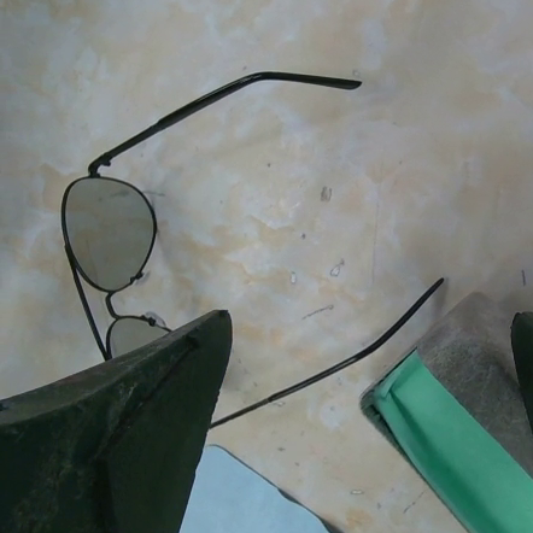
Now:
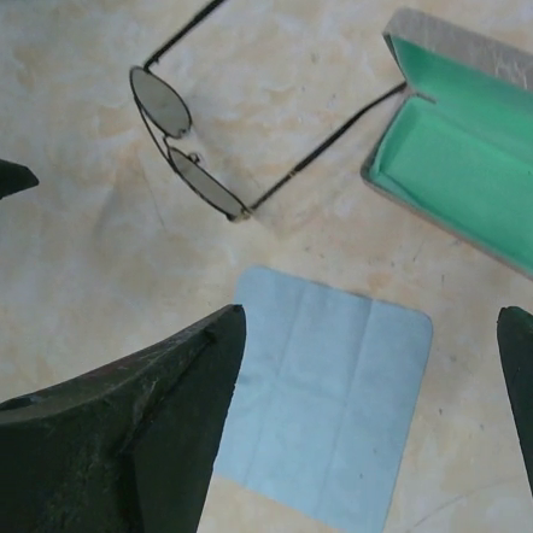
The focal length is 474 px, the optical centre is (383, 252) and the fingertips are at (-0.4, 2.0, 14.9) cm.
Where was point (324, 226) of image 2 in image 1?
[305, 429]
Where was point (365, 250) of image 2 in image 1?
[350, 477]
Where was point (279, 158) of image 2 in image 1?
[260, 320]
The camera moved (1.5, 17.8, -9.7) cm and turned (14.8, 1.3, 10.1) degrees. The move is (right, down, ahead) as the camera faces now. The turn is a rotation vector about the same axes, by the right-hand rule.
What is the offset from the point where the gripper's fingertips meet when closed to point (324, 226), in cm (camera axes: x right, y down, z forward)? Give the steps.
Same point in image 1: (305, 429)
Lens distortion: small
Without the rotation = (305, 429) rotated by (-14.8, -1.3, -10.1) degrees = (330, 602)
Parallax in y = 602 - 226 = 376 px
Pixels from centre = 602 - 252 = 350 px
Depth = (focal length * move down - pixels from centre * move ahead) / parallax = (474 * 17.8 - 350 * (-9.7)) / 376 = (8437.2 - (-3395)) / 376 = 11832.2 / 376 = 31.5 cm
Right of the camera = (x - centre x) * depth / focal length = (324 - 383) * 31.5 / 474 = -3.9 cm
Down from the camera = (y - centre y) * depth / focal length = (226 - 252) * 31.5 / 474 = -1.7 cm
Offset = (right, down, depth) - fingertips = (-3.9, -1.7, 31.5) - (-0.4, 2.0, 14.9) = (-3.5, -3.7, 16.6) cm
Between the fingers? no
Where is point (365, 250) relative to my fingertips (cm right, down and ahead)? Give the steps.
Same point in image 1: (350, 477)
Lens distortion: small
Without the rotation = (350, 477) rotated by (-14.8, -1.3, -10.1) degrees = (392, 656)
Parallax in y = 656 - 250 = 406 px
Pixels from centre = 656 - 252 = 404 px
Depth = (focal length * move down - pixels from centre * move ahead) / parallax = (474 * 17.8 - 404 * (-9.7)) / 406 = (8437.2 - (-3918.8)) / 406 = 12356 / 406 = 30.4 cm
Right of the camera = (x - centre x) * depth / focal length = (365 - 383) * 30.4 / 474 = -1.2 cm
Down from the camera = (y - centre y) * depth / focal length = (250 - 252) * 30.4 / 474 = -0.1 cm
Offset = (right, down, depth) - fingertips = (-1.2, -0.1, 30.4) - (-0.4, 2.0, 14.9) = (-0.8, -2.1, 15.5) cm
Between the fingers? no
